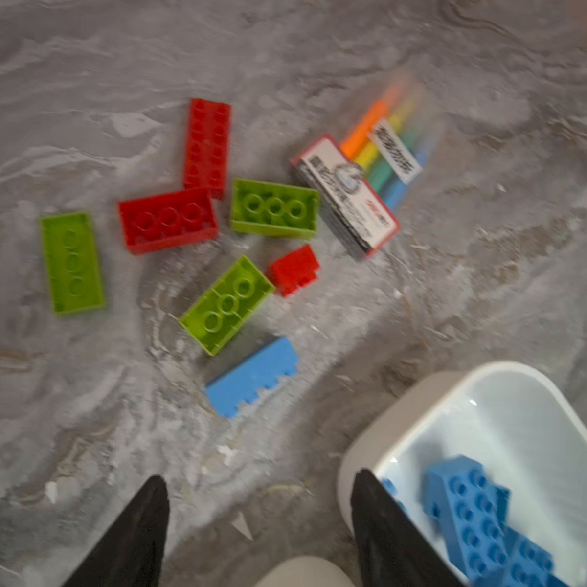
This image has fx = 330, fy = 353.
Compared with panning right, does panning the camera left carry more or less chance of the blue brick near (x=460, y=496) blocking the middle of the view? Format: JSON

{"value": "less"}

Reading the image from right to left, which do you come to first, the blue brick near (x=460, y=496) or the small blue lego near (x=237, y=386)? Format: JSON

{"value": "the blue brick"}

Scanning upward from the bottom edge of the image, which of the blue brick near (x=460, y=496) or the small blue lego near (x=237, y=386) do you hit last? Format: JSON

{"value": "the small blue lego"}

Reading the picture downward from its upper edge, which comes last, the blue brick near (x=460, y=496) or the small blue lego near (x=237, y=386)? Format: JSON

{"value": "the blue brick"}

